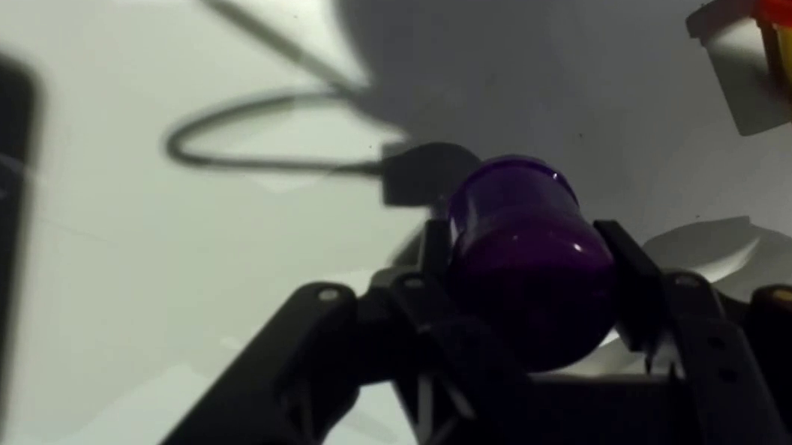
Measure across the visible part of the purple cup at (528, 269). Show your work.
Actual size ≈ 6.4 cm
Endpoints: (469, 175), (584, 356)
Apparent size = √((584 - 469)² + (356 - 175)²) = 214 px
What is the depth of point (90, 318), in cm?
25.8
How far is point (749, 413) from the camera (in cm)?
7.7
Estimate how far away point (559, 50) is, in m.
0.21
